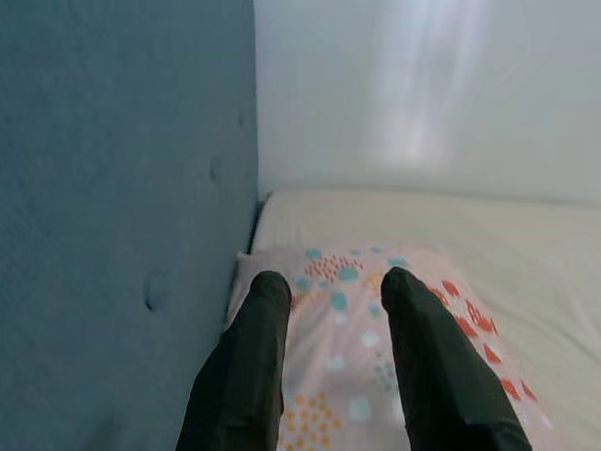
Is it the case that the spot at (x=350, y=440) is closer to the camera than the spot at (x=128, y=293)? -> no
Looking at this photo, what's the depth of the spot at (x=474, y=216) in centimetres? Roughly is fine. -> I'd say 84 centimetres.
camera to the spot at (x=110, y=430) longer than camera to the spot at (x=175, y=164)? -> no
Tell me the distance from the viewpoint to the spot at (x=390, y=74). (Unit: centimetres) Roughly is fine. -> Roughly 80 centimetres from the viewpoint.
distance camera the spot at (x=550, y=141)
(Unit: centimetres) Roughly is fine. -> Maybe 85 centimetres.
